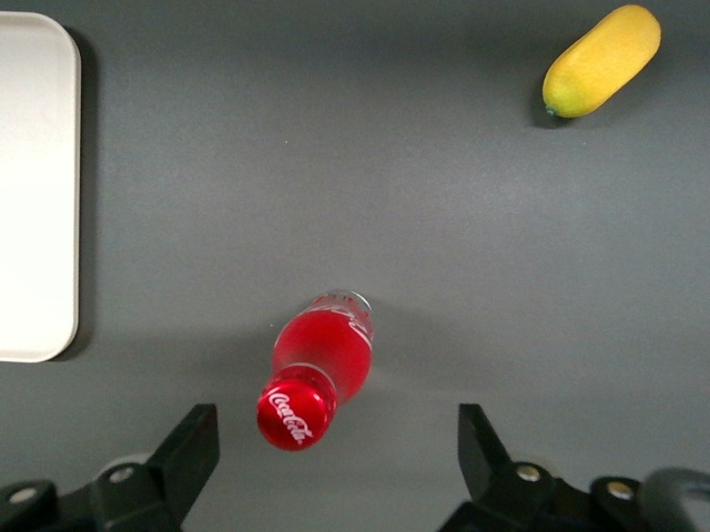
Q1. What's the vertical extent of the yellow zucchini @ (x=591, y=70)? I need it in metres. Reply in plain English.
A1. The yellow zucchini @ (x=591, y=70) stands 0.045 metres high.

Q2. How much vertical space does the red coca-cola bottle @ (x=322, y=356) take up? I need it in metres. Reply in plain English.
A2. As it sits, the red coca-cola bottle @ (x=322, y=356) is 0.194 metres tall.

